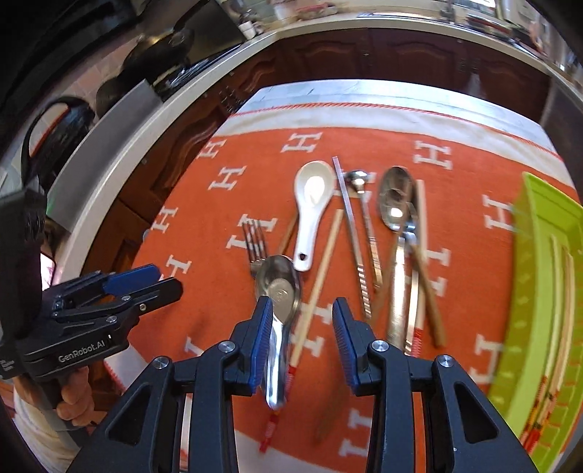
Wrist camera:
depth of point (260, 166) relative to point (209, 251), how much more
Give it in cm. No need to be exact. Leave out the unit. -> 4
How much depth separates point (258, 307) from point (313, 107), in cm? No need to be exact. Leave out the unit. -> 21
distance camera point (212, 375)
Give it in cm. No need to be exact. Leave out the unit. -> 6
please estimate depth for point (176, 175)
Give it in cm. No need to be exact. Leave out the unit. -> 44
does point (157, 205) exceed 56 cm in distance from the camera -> no
